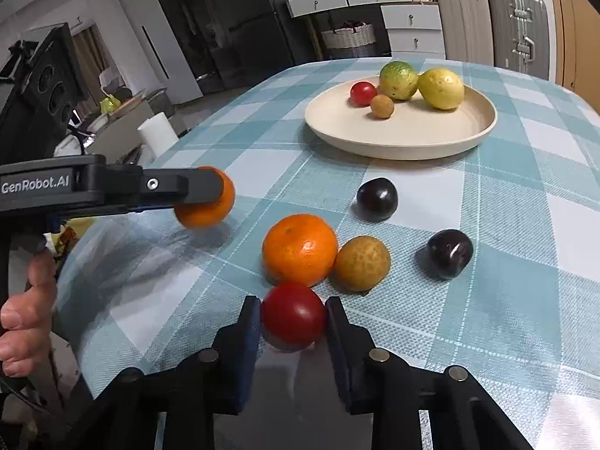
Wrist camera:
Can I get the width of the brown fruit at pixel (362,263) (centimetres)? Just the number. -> 2.8
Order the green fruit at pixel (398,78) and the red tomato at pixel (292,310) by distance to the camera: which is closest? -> red tomato
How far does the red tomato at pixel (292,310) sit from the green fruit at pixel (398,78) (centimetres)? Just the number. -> 27.0
